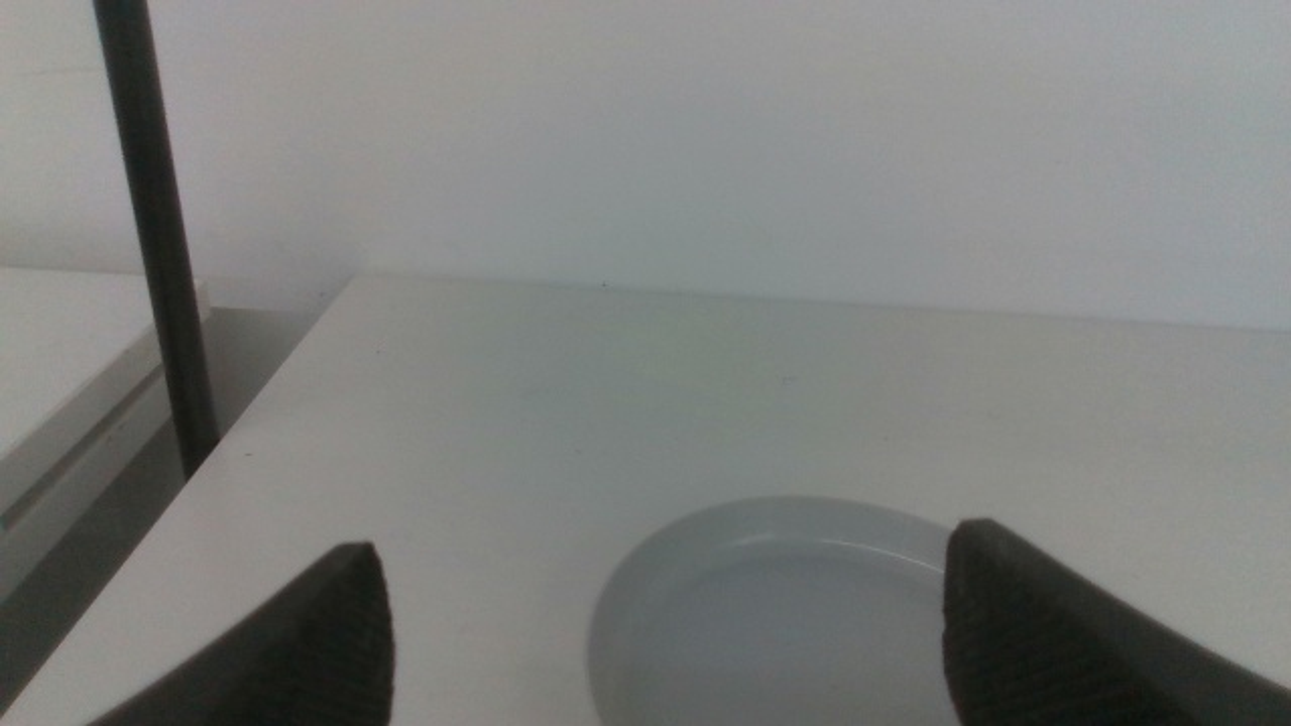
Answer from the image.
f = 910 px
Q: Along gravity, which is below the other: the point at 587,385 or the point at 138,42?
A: the point at 587,385
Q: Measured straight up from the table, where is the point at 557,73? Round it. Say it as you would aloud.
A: fifteen centimetres
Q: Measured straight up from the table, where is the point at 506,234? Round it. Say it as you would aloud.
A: four centimetres
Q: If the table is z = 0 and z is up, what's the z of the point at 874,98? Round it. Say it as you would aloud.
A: fourteen centimetres
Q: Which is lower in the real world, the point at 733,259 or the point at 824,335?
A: the point at 824,335
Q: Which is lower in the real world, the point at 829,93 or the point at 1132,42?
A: the point at 829,93
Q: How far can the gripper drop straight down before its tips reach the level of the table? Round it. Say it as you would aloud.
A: sixteen centimetres
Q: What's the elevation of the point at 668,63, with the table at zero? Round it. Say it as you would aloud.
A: sixteen centimetres
